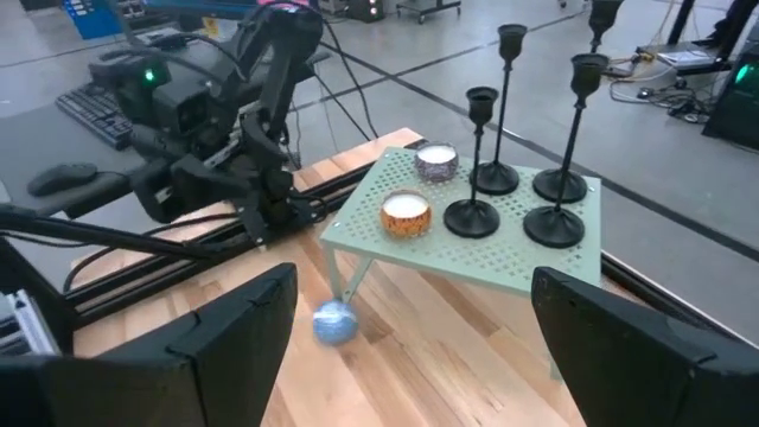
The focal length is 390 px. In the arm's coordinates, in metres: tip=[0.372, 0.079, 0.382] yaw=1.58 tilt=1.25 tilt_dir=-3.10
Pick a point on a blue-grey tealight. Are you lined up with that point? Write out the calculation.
Blue-grey tealight: at (335, 320)
Spot straight below the gripper: below the image
Error right in the image ~ -0.112 m
Error up in the image ~ 0.243 m
Image right, in the arm's axes = (cos(yaw), sin(yaw)) = (cos(1.58), sin(1.58)) = (-0.009, 1.000)
Image up, in the arm's axes = (-sin(yaw), cos(yaw)) = (-1.000, -0.009)
Move = error right * image right + error up * image up = -0.112 * (-0.009, 1.000) + 0.243 * (-1.000, -0.009) = (-0.242, -0.114) m
New position = tip + move = (0.372, 0.079) + (-0.242, -0.114) = (0.130, -0.035) m
Distance to move = sqrt((-0.242)**2 + (-0.114)**2) = 0.268 m
Lined up (within 0.02 m)? 0.268 >= 0.02, so no
